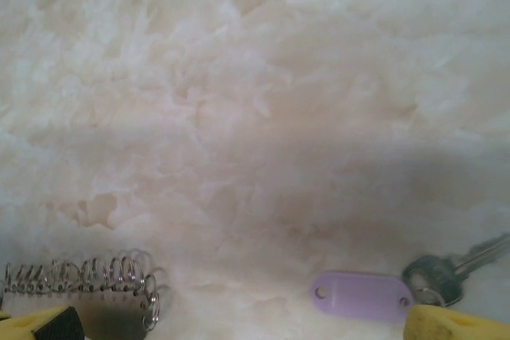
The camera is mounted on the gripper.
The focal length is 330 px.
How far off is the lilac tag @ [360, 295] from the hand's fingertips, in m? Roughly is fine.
0.09
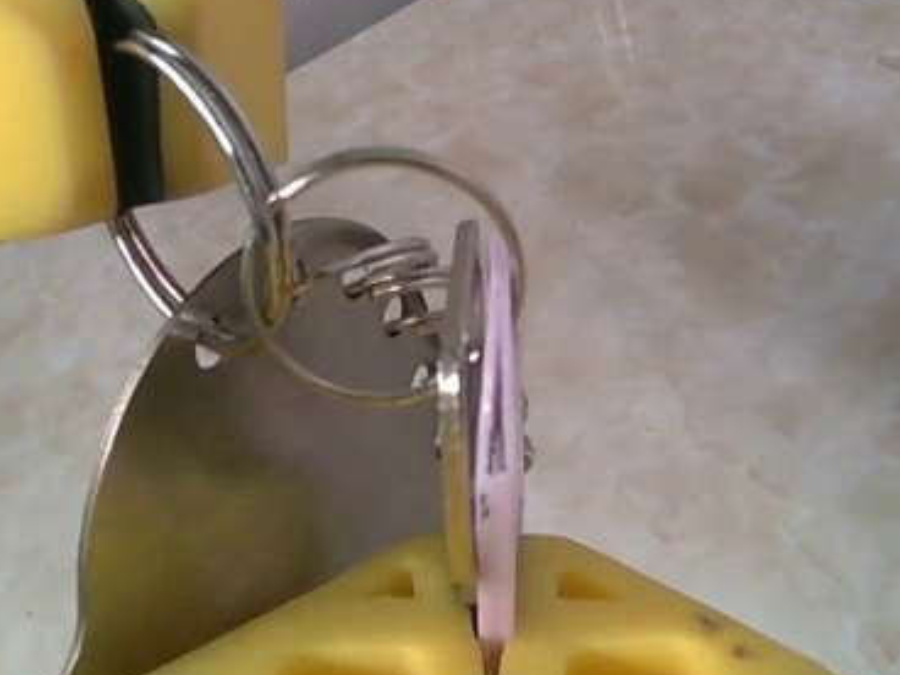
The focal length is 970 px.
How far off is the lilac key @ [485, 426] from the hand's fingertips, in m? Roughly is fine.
0.03
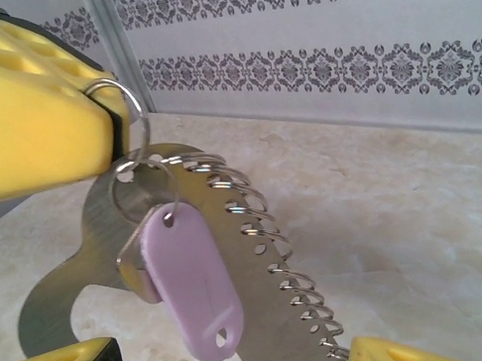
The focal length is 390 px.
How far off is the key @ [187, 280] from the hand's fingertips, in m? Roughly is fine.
0.03
